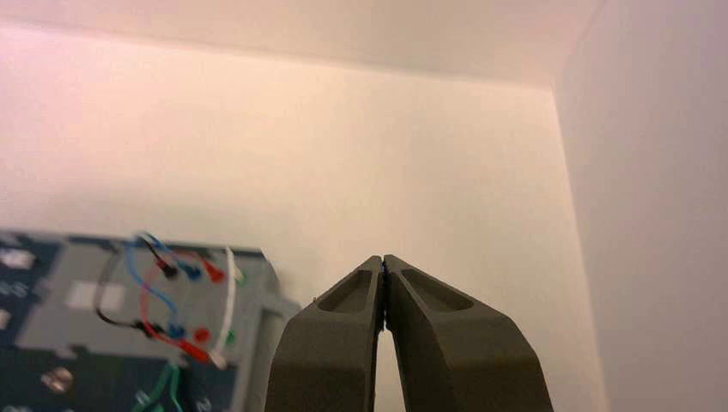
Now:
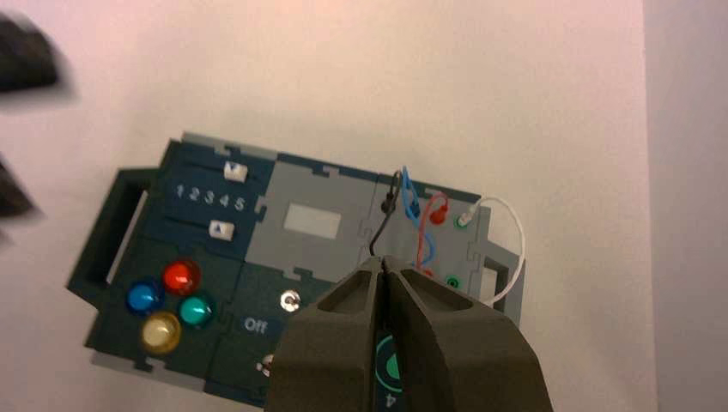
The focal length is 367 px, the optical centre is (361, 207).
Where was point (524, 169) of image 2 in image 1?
[469, 251]
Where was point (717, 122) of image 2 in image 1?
[620, 204]
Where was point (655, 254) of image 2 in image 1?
[594, 324]
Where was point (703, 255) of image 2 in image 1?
[631, 323]
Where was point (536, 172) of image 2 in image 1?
[480, 252]
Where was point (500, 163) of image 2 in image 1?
[447, 246]
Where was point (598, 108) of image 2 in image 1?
[528, 192]
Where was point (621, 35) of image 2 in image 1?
[539, 130]
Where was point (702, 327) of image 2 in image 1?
[642, 395]
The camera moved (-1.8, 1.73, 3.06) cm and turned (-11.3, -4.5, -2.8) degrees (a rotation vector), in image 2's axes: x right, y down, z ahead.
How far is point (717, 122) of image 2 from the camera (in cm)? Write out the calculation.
In image 1: (620, 204)
Lens distortion: small
Corrected for the turn = (620, 204) rotated by (11.3, 4.5, 2.8) degrees = (673, 143)
Parallax in x = 673 - 717 = -44 px
Pixels from centre = 673 - 361 = 312 px
Depth = (focal length * move right - pixels from centre * move ahead) / parallax = (367 * (-1.8) - 312 * 3.06) / (-44) = (-660.6 - 954.72) / (-44) = -1615.32 / (-44) = 36.7 cm
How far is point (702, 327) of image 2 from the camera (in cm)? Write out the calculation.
In image 1: (642, 395)
Lens distortion: small
Corrected for the turn = (642, 395) rotated by (11.3, 4.5, 2.8) degrees = (657, 333)
Parallax in x = 657 - 702 = -45 px
Pixels from centre = 657 - 361 = 296 px
Depth = (focal length * move right - pixels from centre * move ahead) / parallax = (367 * (-1.8) - 296 * 3.06) / (-45) = (-660.6 - 905.76) / (-45) = -1566.36 / (-45) = 34.8 cm
